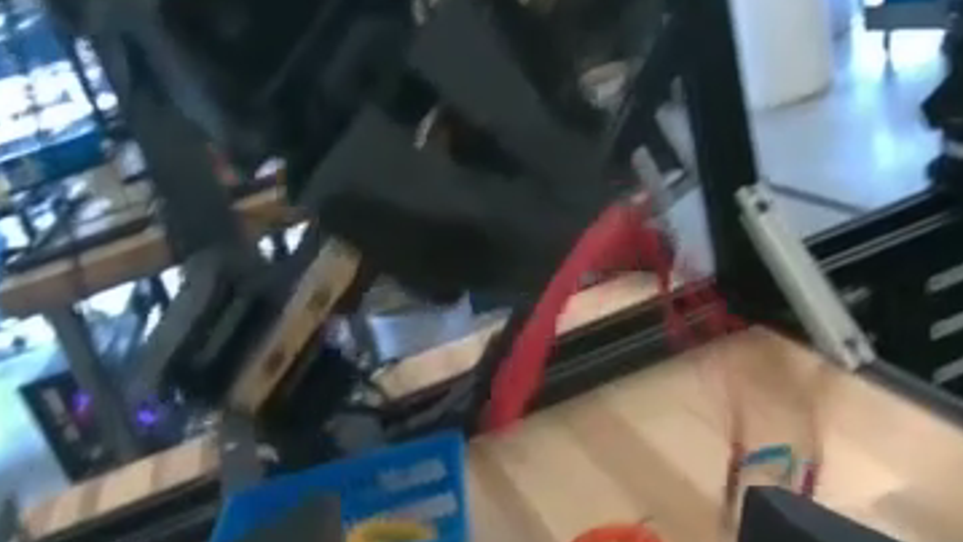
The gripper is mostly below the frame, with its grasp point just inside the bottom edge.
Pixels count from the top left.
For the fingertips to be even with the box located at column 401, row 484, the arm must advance 39.6 centimetres.
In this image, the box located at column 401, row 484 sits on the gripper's left.
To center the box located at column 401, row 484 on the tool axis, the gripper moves 5.8 centimetres to the left and 19.6 centimetres down.
